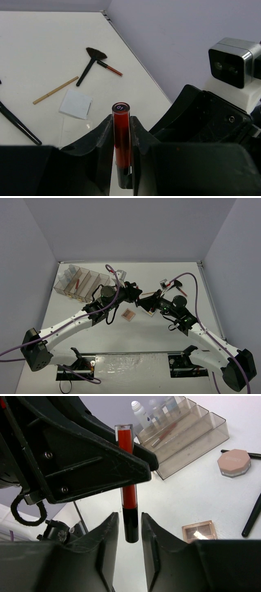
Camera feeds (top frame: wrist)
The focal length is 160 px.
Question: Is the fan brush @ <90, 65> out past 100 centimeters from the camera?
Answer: No

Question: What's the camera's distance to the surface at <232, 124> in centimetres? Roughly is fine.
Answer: ~14 centimeters

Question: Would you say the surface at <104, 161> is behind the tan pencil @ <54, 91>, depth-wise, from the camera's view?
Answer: No

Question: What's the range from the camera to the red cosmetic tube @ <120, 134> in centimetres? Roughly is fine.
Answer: ~13 centimeters

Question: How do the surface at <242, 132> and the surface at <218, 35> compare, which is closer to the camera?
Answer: The surface at <242, 132>

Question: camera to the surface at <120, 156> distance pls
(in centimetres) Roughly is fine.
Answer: ~14 centimeters

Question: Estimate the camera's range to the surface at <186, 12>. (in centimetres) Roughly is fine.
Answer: ~57 centimeters

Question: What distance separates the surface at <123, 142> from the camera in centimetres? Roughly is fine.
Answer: ~13 centimeters

